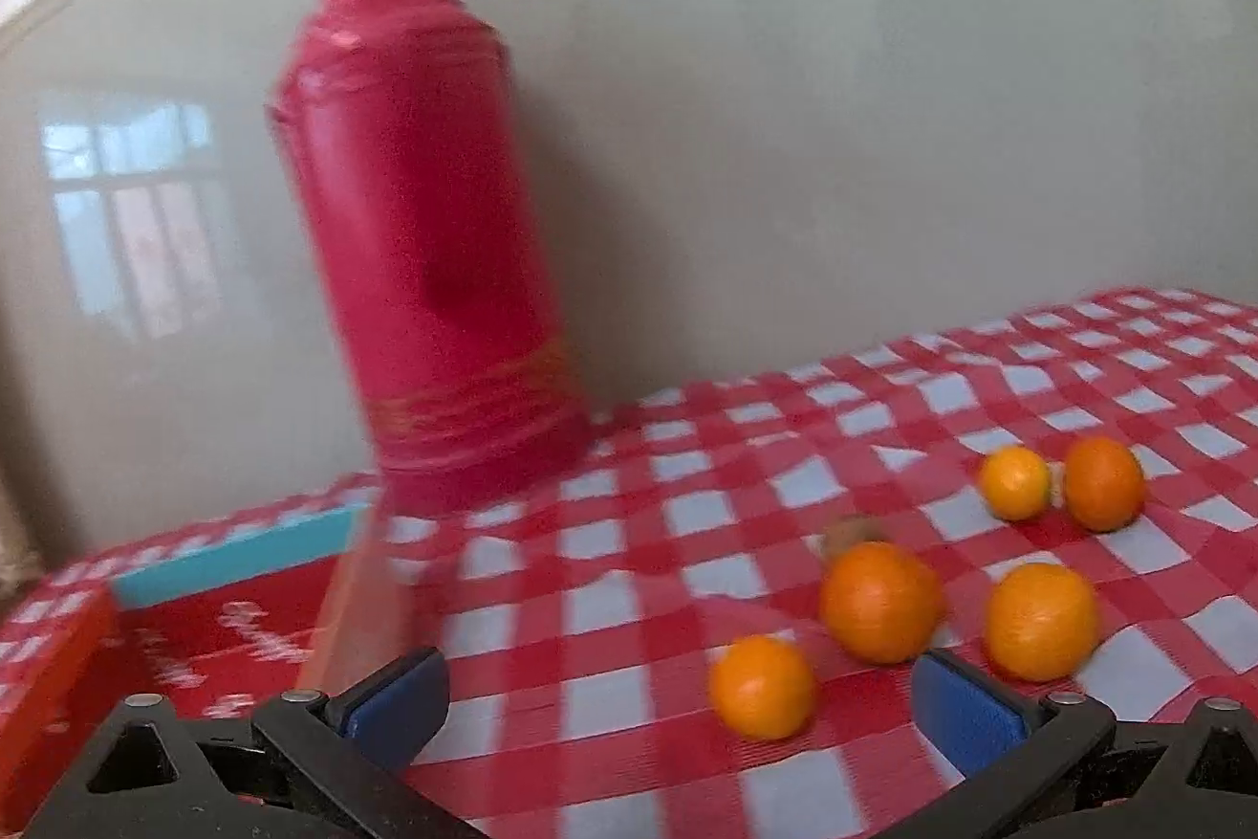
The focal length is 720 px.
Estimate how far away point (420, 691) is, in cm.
11.9
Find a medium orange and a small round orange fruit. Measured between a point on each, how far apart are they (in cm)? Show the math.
Medium orange: at (764, 686), depth ~ 19.8 cm
Small round orange fruit: at (880, 599), depth ~ 21.3 cm
Gap in the image plane ~ 4.4 cm
Depth gap = 21.3 - 19.8 = 1.5 cm
Total distance = sqrt(gap in the image plane**2 + depth gap**2) = sqrt(4.4**2 + 1.5**2) = 4.6 cm
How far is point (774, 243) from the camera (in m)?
0.521
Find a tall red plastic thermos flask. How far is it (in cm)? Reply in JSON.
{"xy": [392, 102], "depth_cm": 30.8}
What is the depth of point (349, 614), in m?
0.228
